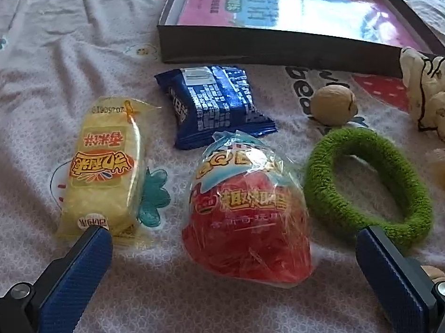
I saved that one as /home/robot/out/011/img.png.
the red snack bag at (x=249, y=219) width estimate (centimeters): 5.0
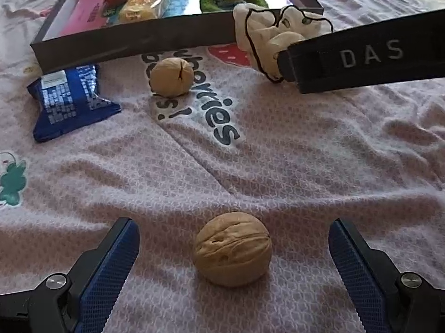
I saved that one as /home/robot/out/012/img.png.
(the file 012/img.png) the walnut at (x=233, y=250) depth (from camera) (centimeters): 11.2
